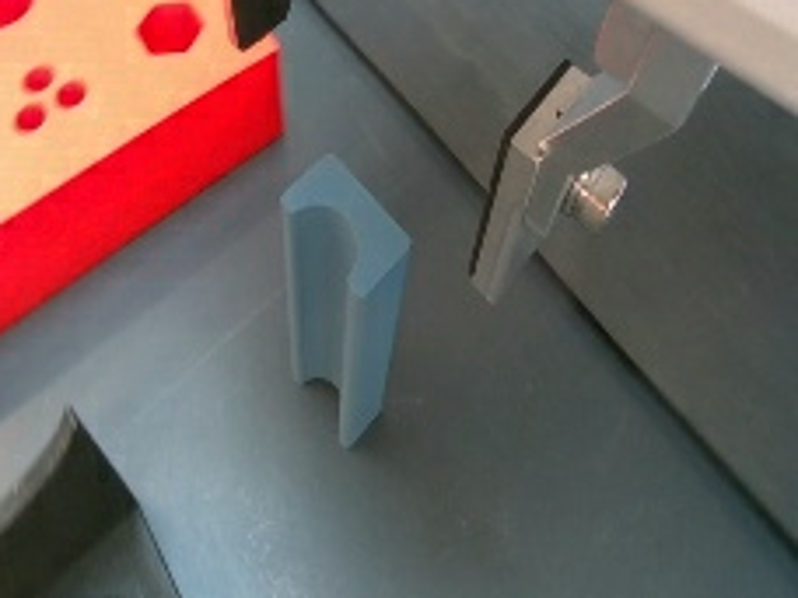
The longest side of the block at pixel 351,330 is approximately 102 mm.
